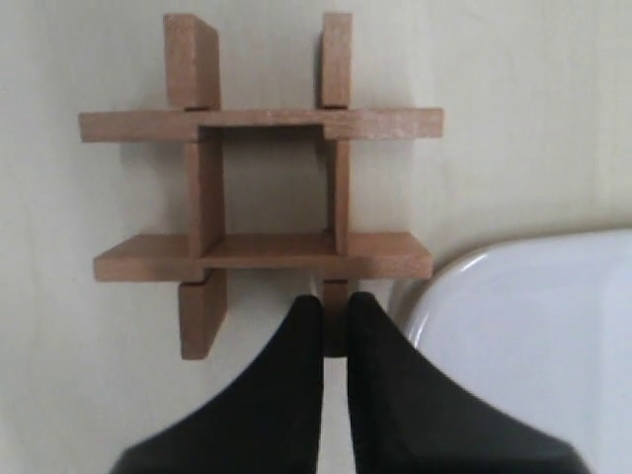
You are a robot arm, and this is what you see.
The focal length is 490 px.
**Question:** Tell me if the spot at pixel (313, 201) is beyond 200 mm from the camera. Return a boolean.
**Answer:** false

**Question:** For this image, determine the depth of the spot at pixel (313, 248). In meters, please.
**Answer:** about 0.115 m

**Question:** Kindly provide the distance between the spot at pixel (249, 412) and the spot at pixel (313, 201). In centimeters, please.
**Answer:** about 7.0 cm

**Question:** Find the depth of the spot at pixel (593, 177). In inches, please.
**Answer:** about 5.1 in

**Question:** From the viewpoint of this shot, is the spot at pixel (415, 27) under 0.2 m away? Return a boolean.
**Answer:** true

